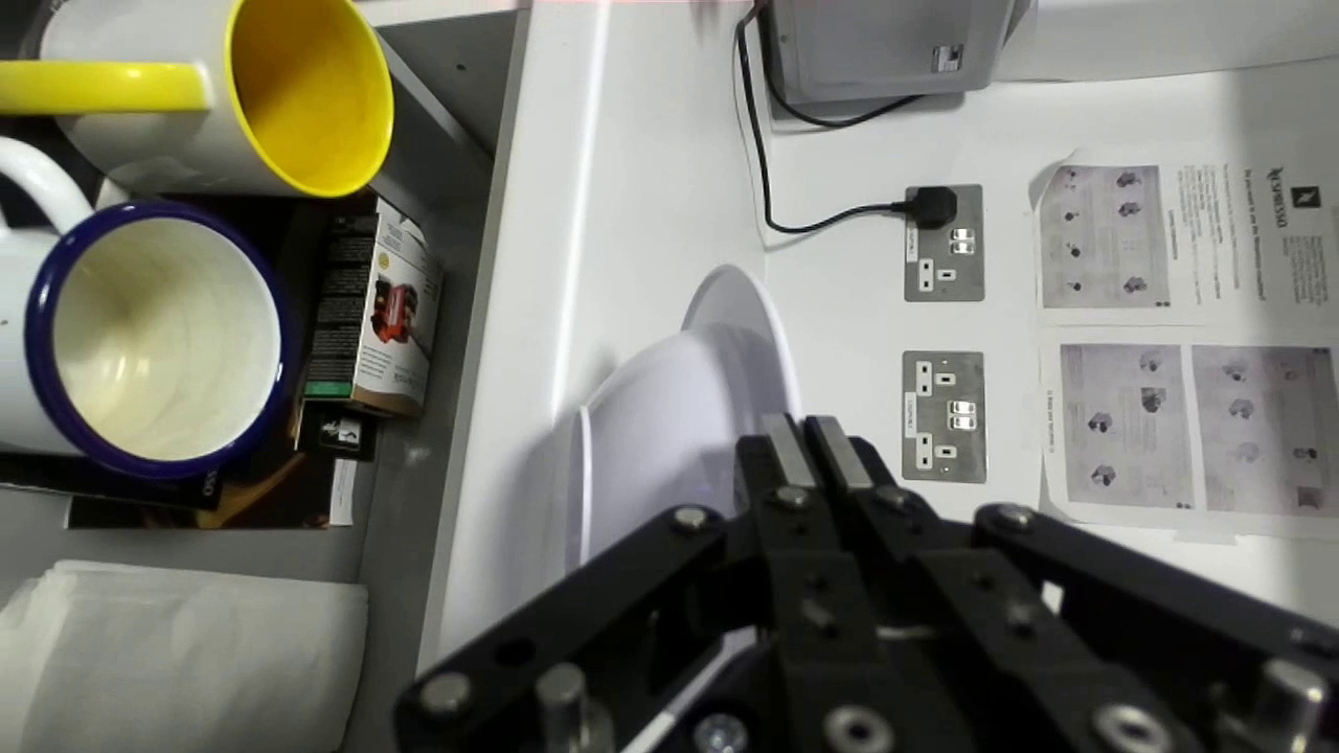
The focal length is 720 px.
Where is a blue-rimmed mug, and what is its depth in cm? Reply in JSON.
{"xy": [141, 315], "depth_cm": 29.7}
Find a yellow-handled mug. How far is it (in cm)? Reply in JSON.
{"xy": [221, 95], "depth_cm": 24.2}
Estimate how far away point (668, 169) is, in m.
0.41
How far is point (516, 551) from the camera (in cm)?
25.6
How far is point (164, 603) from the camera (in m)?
0.30
